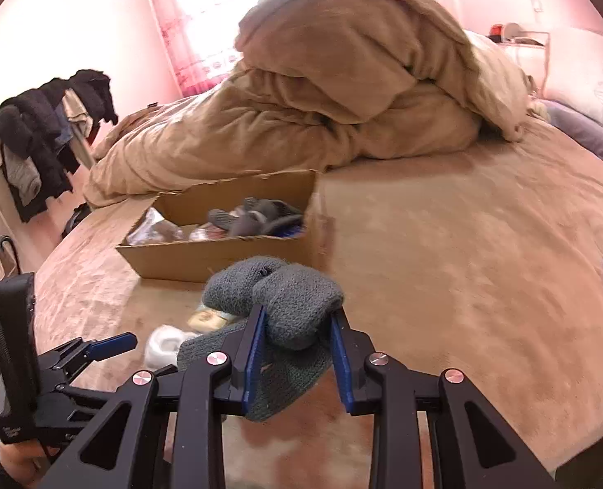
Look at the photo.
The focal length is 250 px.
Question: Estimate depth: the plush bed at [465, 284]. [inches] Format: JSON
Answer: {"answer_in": 7.8}

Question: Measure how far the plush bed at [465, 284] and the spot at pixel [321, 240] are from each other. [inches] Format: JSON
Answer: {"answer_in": 6.1}

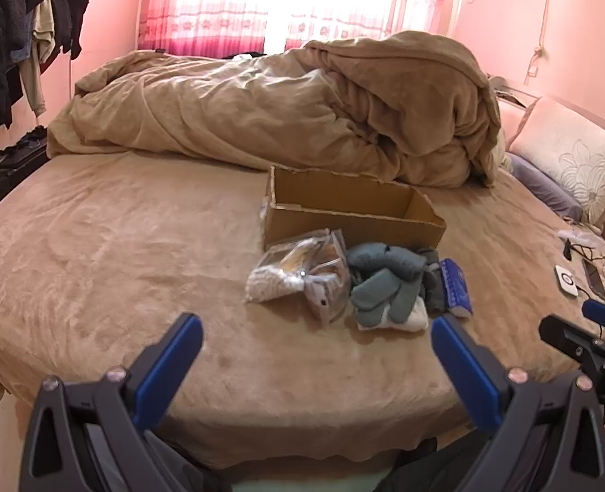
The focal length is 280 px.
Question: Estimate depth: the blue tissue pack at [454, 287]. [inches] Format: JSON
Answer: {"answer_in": 11.9}

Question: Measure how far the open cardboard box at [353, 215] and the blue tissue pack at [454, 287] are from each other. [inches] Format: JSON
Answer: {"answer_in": 6.2}

